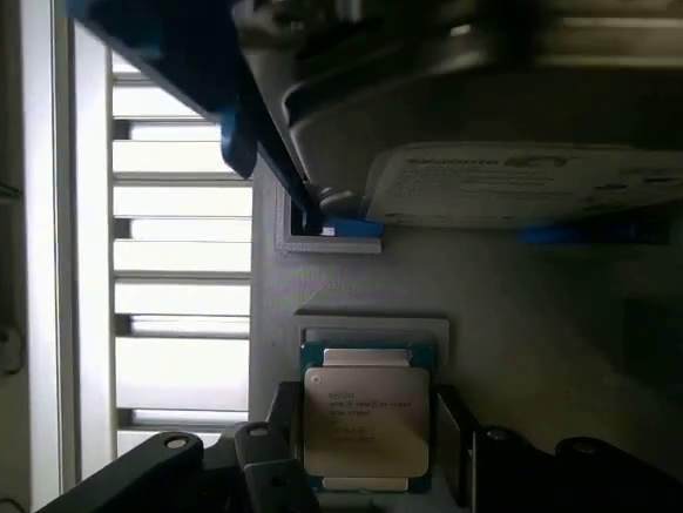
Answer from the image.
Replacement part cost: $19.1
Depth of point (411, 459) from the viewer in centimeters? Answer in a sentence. I'd estimate 13.8 cm.
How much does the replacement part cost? $19.1
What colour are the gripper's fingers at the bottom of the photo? The gripper's fingers are black.
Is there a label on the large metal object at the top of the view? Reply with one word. Yes
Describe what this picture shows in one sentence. A black gripper is positioned around a computer processor in a grey holder, with a hard drive held by blue parts above it and a bright slatted panel to the left.
